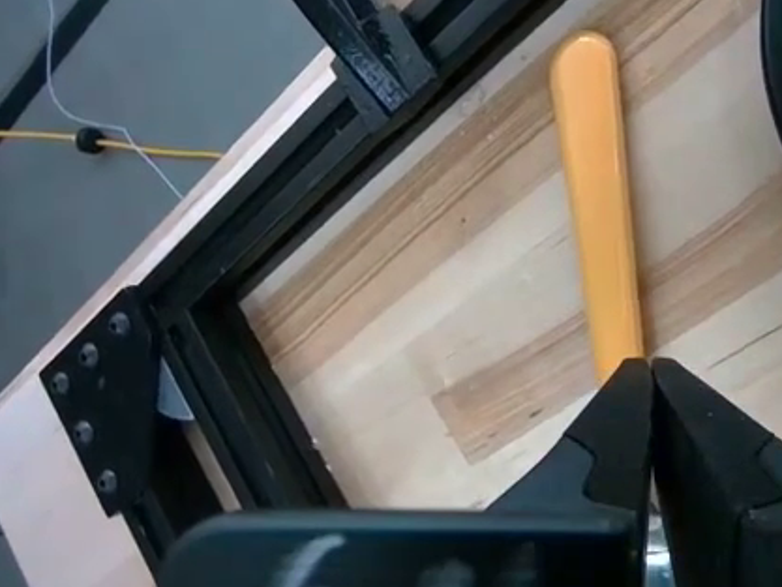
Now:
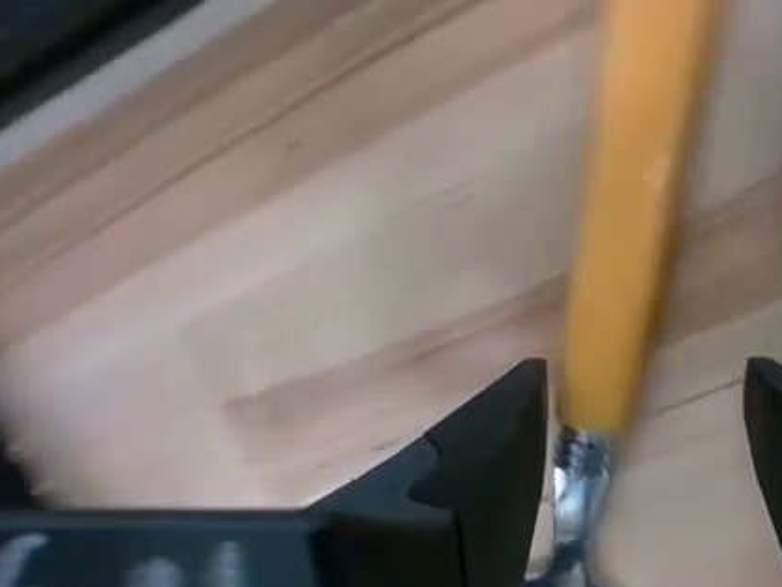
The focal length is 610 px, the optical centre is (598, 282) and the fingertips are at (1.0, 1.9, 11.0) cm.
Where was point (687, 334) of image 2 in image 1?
[723, 305]
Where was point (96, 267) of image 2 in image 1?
[354, 317]
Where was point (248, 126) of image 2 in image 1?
[437, 212]
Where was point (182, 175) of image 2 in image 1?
[401, 249]
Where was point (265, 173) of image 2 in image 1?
[448, 239]
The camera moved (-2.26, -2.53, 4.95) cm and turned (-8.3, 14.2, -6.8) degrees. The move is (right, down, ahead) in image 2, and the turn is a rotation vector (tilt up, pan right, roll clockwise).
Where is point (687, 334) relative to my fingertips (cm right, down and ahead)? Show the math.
Match in image 1: (723, 305)
Lens distortion: small
With the camera's turn undone = (723, 305) rotated by (8.3, -14.2, 6.8) degrees = (572, 222)
Parallax in x = 572 - 687 = -115 px
Pixels from centre = 572 - 598 = -26 px
Depth = (focal length * move right - pixels from centre * move ahead) / parallax = (610 * (-2.26) - (-26) * 4.95) / (-115) = (-1378.6 - (-128.7)) / (-115) = -1249.9 / (-115) = 10.9 cm
Right of the camera = (x - centre x) * depth / focal length = (687 - 598) * 10.9 / 610 = 1.6 cm
Down from the camera = (y - centre y) * depth / focal length = (334 - 282) * 10.9 / 610 = 0.9 cm
From the fingertips = (right, down, depth) - fingertips = (1.6, 0.9, 10.9) - (1.0, 1.9, 11.0) = (0.6, -1.0, -0.1) cm
Would closing now pinch that exact spot? yes
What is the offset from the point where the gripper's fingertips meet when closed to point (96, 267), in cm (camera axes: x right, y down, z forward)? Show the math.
Match in image 1: (354, 317)
Lens distortion: small
With the camera's turn undone = (354, 317) rotated by (8.3, -14.2, 6.8) degrees = (155, 183)
Parallax in y = 183 - 267 = -84 px
Pixels from centre = 183 - 282 = -99 px
Depth = (focal length * move down - pixels from centre * move ahead) / parallax = (610 * (-2.53) - (-99) * 4.95) / (-84) = (-1543.3 - (-490.05)) / (-84) = -1053.25 / (-84) = 12.5 cm
Right of the camera = (x - centre x) * depth / focal length = (96 - 598) * 12.5 / 610 = -10.3 cm
Down from the camera = (y - centre y) * depth / focal length = (267 - 282) * 12.5 / 610 = -0.3 cm
From the fingertips = (right, down, depth) - fingertips = (-10.3, -0.3, 12.5) - (1.0, 1.9, 11.0) = (-11.3, -2.2, 1.5) cm
Would closing now pinch that exact spot? no
